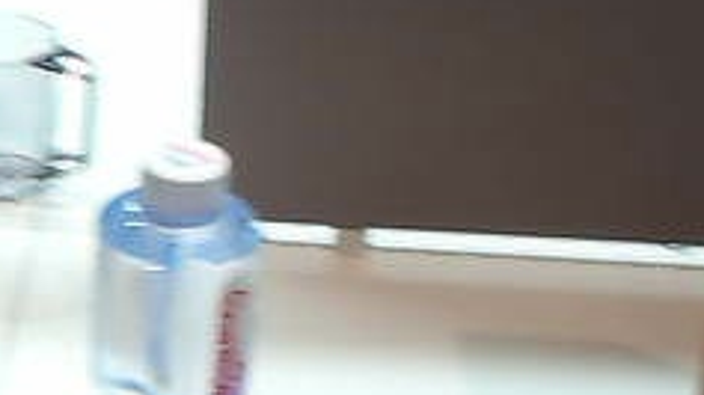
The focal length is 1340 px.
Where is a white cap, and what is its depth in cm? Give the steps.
Position in the image: (188, 170)
Edges: (144, 182), (230, 182)
Span in pixels = 230 - 144 = 86 px
Real span: about 3.1 cm
Distance = focal length * real span / span in pixels = 1340 * 3.1 / 86 = 48.3 cm
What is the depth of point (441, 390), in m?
0.751
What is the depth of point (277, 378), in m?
0.753
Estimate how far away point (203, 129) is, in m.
0.805
